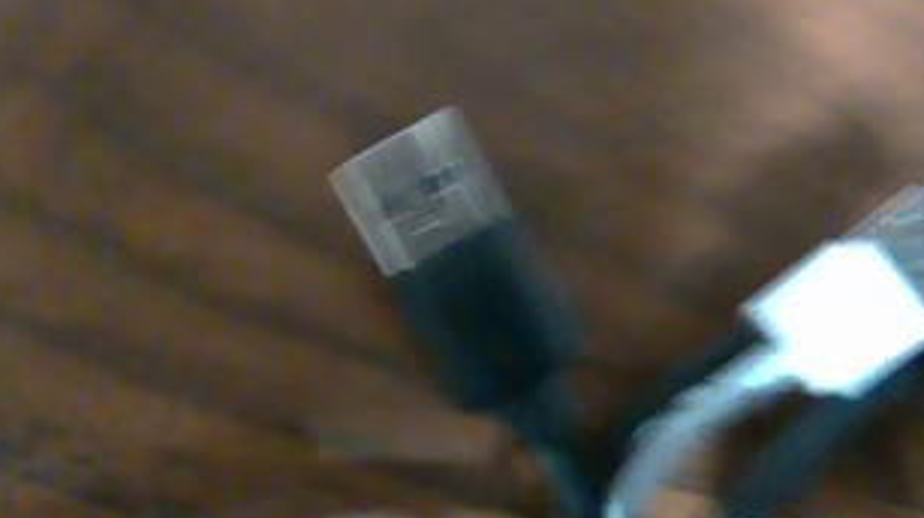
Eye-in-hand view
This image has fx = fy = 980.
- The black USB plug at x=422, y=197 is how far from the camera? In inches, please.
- 4.3 inches.
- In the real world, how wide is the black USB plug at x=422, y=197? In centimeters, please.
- 1.5 centimeters.
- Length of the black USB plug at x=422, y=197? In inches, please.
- 1.3 inches.
